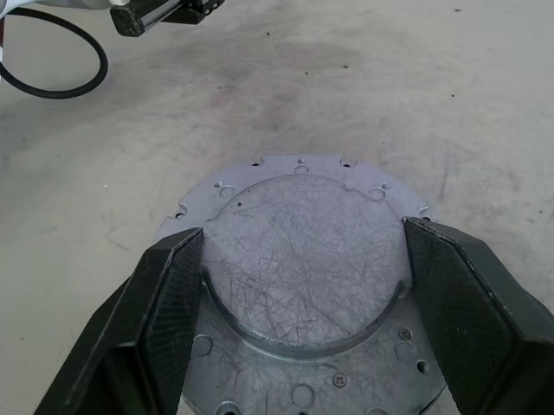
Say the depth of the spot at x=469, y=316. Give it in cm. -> 6.6
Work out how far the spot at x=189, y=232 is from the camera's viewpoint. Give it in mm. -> 98
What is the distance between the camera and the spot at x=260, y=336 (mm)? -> 85
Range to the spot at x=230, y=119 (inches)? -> 8.5
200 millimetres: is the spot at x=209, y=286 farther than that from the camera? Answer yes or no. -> No.
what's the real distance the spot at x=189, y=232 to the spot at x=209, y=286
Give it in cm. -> 1.7
